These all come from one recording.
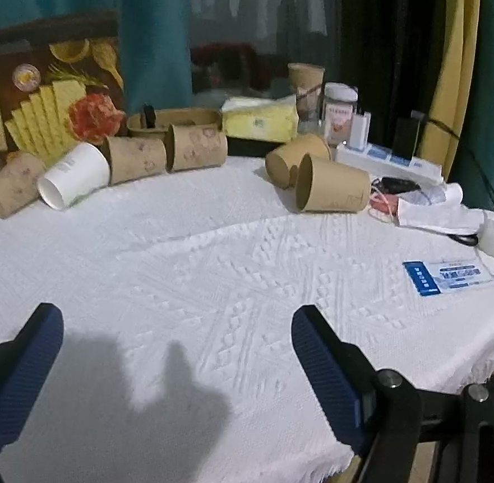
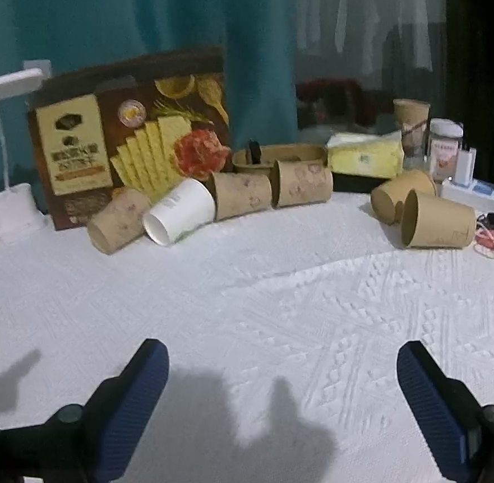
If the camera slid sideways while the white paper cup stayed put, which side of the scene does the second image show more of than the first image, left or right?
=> left
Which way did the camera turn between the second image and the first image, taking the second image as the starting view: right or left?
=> right
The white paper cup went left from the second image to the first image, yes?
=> yes
